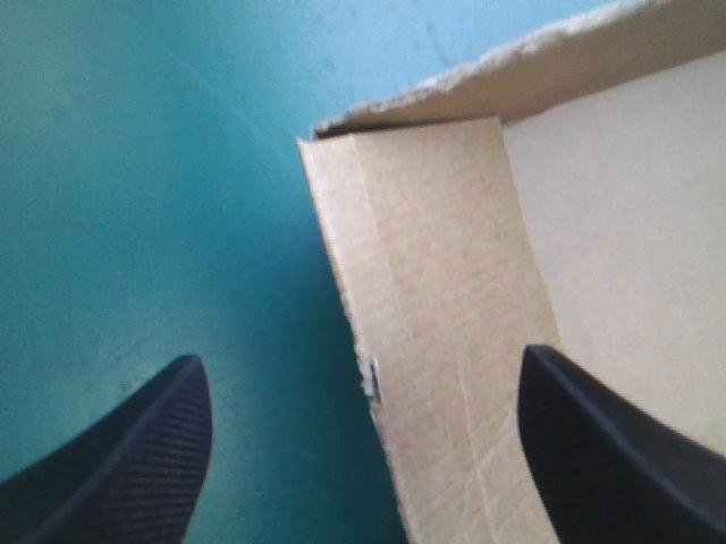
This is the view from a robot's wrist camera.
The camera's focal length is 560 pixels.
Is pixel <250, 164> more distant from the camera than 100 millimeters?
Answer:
Yes
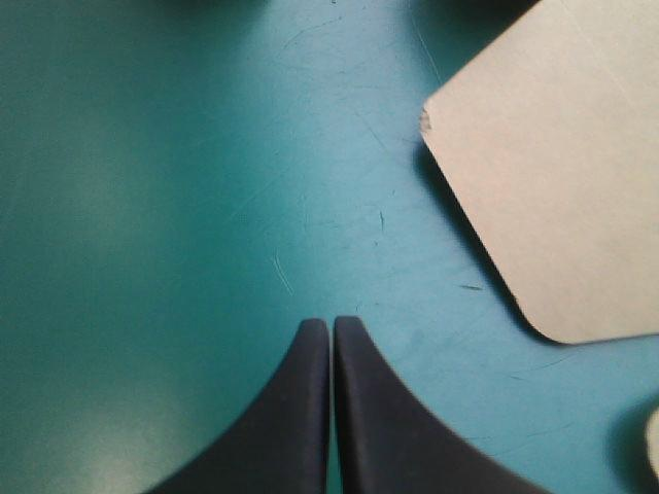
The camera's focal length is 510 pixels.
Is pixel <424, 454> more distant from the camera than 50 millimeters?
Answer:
Yes
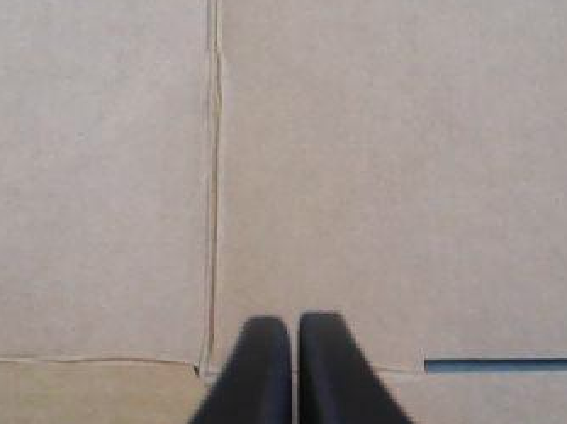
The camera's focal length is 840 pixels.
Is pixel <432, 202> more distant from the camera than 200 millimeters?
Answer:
Yes
